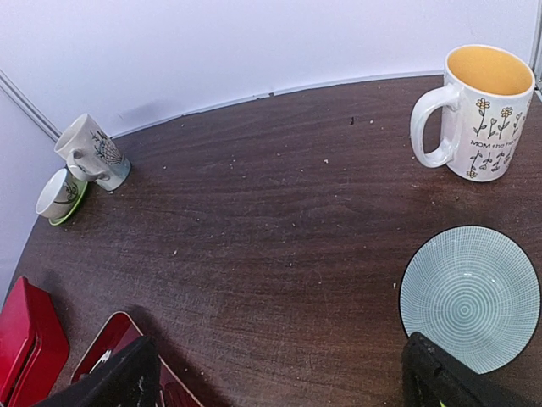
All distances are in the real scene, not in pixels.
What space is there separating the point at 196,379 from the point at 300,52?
473 millimetres

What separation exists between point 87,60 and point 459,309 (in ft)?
2.45

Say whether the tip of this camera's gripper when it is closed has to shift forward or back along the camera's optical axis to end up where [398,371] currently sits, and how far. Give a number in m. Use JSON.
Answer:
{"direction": "forward", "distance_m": 0.104}

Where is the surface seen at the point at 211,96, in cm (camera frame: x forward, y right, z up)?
(53.2, -12.6, 20.7)

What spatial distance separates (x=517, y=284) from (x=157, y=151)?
0.56m

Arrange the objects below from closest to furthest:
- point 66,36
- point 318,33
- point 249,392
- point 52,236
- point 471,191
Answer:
point 249,392 < point 471,191 < point 318,33 < point 66,36 < point 52,236

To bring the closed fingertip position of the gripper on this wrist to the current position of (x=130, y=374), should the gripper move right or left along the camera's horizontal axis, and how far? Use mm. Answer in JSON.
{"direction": "left", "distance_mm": 47}

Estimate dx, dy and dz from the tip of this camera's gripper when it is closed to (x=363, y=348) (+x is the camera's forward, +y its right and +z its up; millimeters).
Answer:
(127, 75, -72)

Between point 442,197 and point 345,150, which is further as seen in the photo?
point 345,150

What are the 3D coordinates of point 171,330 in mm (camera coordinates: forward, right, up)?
(293, -119, -147)

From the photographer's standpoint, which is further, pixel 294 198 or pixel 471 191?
pixel 294 198

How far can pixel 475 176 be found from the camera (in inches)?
9.69

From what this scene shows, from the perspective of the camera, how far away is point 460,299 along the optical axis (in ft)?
0.64

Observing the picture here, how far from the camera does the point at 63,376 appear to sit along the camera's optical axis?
11.81 inches

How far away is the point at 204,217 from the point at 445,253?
0.940ft

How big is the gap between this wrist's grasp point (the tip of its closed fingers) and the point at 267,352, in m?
0.18

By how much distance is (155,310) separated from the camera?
1.034ft

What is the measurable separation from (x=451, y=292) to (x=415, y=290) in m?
0.04

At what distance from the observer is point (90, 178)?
420 mm

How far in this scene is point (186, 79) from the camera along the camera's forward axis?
50.4cm

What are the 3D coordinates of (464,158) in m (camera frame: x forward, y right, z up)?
(0.238, 0.186, 0.043)

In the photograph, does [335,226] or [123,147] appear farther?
[123,147]

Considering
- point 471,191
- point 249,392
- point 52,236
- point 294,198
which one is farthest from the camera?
point 52,236

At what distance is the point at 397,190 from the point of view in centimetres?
29.1

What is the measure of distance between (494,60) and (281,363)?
14.04 inches

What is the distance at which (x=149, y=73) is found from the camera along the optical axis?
50.2cm

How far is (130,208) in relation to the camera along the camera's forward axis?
0.45m
